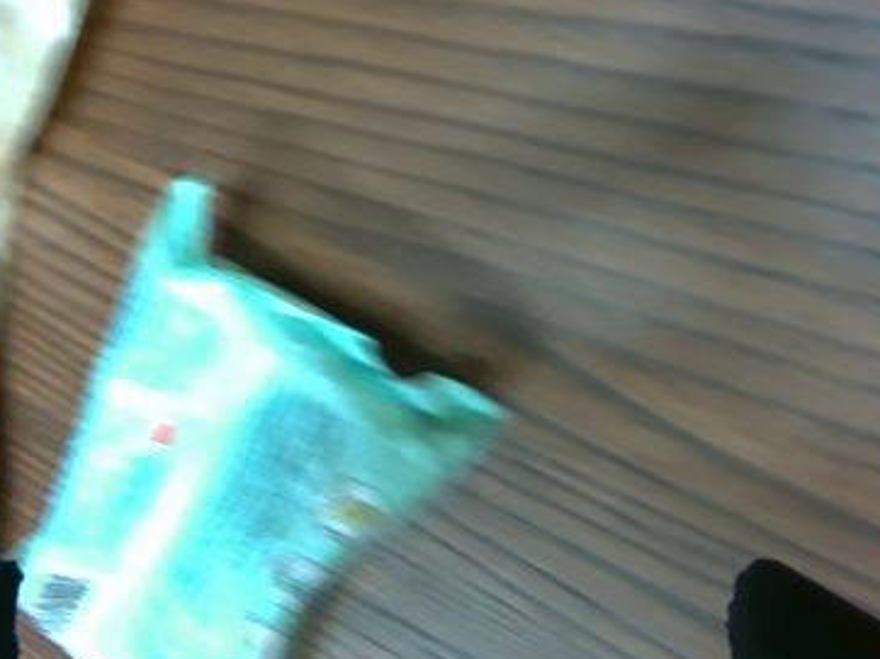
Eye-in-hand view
In the image, the sideways direction toward the barcode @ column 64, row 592 for the gripper is left.
In this shot, the vertical image direction of the teal packet with respect to the barcode is up.
Moving the teal packet over to the barcode requires a horizontal shift in the frame to the left.
